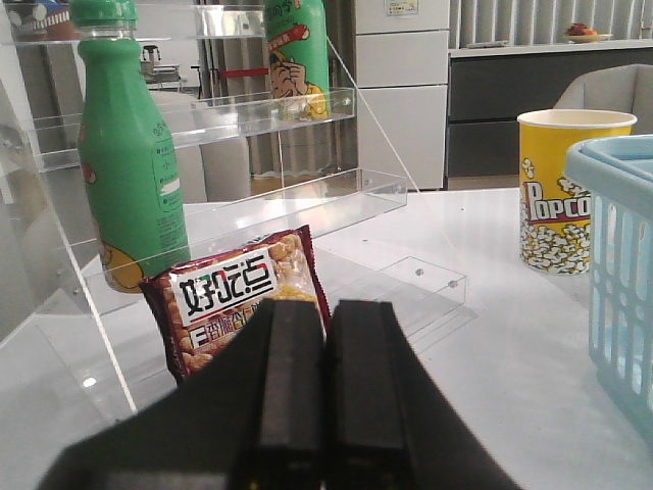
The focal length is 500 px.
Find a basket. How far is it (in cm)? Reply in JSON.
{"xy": [613, 167], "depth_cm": 31.7}
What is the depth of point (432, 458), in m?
0.067
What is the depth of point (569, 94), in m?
1.766
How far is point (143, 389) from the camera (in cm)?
43.2
